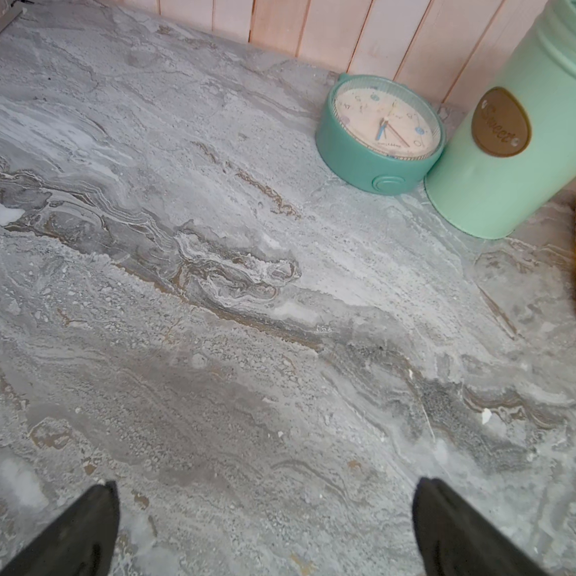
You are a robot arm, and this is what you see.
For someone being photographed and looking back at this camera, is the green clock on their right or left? left
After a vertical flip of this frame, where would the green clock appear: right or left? right
